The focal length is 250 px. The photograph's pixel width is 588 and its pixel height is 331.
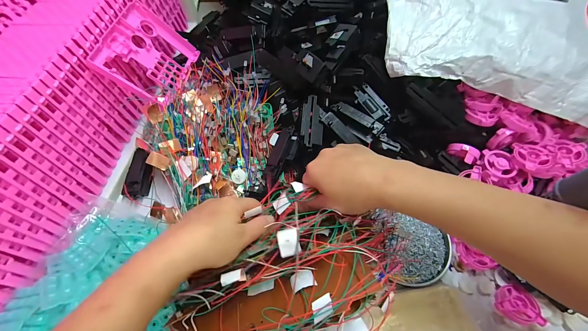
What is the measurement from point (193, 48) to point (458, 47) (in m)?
0.479

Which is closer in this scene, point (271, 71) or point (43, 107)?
point (43, 107)

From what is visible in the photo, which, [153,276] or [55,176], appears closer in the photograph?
[153,276]

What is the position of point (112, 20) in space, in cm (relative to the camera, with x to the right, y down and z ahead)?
(-29.7, -23.7, 40.6)

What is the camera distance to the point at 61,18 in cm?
45.6

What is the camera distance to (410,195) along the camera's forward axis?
0.219 m

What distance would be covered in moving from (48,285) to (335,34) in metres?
0.538

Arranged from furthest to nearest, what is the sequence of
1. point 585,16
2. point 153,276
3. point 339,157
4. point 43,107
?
1. point 585,16
2. point 43,107
3. point 339,157
4. point 153,276

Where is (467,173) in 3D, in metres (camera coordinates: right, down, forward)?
(0.276, 0.013, 0.394)

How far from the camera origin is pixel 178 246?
0.204m

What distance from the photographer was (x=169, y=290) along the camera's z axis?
0.194 m

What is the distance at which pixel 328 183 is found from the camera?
266mm

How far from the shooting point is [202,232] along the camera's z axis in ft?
0.726

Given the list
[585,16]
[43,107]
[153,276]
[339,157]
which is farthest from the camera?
[585,16]

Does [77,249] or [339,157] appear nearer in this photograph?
[339,157]

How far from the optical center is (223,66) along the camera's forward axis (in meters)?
0.430

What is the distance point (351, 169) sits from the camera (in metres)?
0.256

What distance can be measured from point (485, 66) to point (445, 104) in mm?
74

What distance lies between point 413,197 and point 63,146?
45.8cm

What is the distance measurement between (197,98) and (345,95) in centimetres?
25.9

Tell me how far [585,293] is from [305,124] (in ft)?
1.109

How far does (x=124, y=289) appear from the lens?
0.177 meters

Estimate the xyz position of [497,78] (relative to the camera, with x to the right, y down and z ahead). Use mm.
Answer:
(301, -129, 366)
